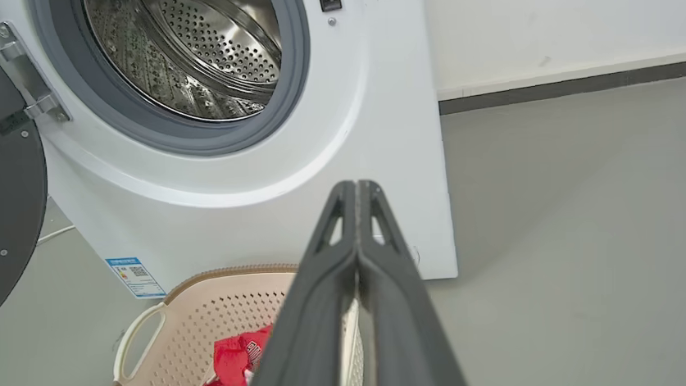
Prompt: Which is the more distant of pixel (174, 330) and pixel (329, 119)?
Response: Pixel (174, 330) is the more distant one.

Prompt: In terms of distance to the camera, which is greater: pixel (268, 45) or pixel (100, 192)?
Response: Pixel (268, 45), by depth.

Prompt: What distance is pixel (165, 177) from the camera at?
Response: Around 61.7cm.

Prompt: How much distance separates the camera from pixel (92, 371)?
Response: 73.8cm, roughly.

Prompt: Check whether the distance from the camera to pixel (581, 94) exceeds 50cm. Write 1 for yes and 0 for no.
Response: 1

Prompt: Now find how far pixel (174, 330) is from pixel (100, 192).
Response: Approximately 24.0cm.

